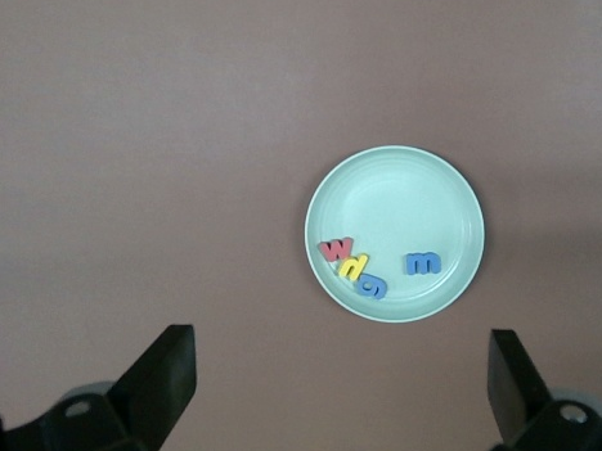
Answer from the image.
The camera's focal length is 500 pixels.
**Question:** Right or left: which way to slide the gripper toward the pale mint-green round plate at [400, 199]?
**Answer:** right

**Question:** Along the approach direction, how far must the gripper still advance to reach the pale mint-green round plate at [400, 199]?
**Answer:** 16.1 in

